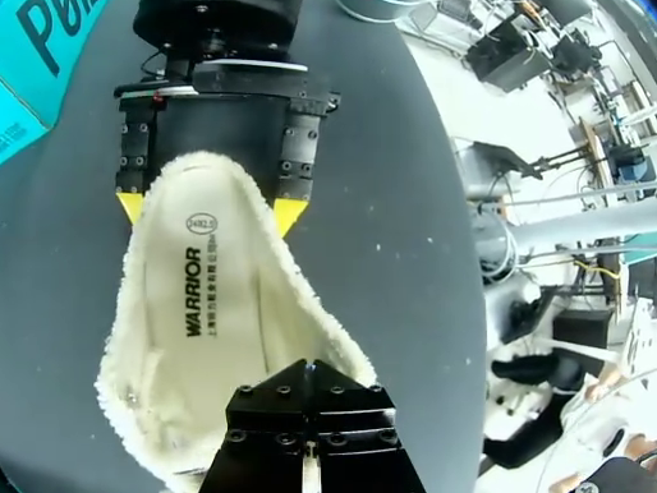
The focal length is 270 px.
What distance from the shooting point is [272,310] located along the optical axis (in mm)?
142

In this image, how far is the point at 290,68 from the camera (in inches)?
4.82

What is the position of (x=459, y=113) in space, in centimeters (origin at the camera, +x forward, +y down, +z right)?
(132.0, -79.1, 77.7)

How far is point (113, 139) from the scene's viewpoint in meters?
0.150

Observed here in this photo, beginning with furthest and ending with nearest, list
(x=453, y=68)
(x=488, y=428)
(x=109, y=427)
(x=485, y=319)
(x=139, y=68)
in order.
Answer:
(x=453, y=68) → (x=488, y=428) → (x=485, y=319) → (x=139, y=68) → (x=109, y=427)

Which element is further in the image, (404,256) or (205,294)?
(404,256)

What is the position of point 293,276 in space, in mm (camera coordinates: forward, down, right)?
(129, 14, -17)

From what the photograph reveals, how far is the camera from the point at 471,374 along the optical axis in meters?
0.230

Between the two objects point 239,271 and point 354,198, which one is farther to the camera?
point 354,198

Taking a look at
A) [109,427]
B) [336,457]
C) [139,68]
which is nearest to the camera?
[336,457]

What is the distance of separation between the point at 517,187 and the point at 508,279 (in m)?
0.401

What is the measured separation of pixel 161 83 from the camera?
0.376 feet

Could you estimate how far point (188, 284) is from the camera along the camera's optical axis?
0.432 ft

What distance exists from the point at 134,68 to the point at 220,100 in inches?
4.11

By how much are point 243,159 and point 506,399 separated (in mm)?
1851

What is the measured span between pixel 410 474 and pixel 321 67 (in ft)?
0.942

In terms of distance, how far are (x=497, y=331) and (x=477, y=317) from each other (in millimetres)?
778

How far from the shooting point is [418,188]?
23.0cm

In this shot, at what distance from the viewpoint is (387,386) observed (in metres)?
0.196

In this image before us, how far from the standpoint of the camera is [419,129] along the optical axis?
24.3 cm

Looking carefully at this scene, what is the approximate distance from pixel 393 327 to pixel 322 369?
0.121m

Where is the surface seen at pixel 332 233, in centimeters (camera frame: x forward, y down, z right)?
(19.6, -1.0, 0.3)

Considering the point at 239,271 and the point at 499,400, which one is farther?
the point at 499,400
